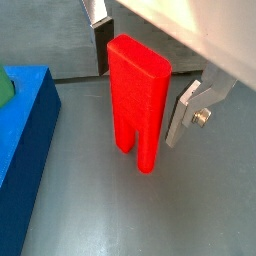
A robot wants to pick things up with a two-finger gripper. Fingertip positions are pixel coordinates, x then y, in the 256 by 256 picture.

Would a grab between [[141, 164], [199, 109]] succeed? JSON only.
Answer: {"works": false, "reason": "slips"}

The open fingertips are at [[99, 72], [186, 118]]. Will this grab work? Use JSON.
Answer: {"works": true}

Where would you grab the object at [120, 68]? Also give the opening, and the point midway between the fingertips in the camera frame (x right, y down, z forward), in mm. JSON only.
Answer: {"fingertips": [[99, 81], [179, 109]], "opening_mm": 72, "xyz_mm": [10, -22, 134]}

